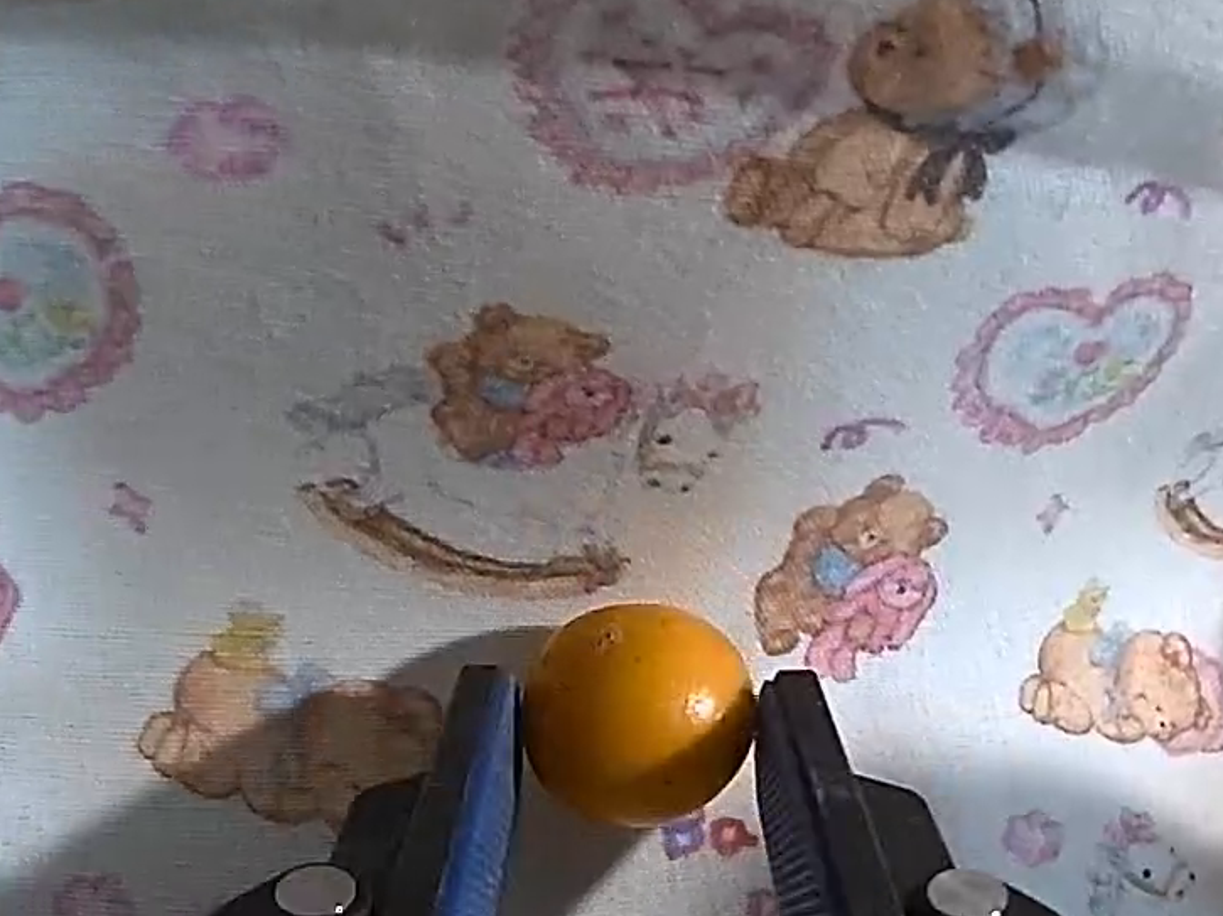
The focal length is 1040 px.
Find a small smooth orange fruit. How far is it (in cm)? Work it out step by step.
Location: (635, 707)
Edges: (637, 604), (637, 825)
Span in the image = 825 − 604 = 221 px
Actual span ≈ 2.6 cm
Depth = focal length × actual span / span in the image = 1040 × 2.6 / 221 = 12.2 cm
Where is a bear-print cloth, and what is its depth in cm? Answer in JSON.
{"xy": [73, 152], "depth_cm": 8.3}
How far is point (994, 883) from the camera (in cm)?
7.9
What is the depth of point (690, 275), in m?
0.106
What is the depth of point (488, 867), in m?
0.096
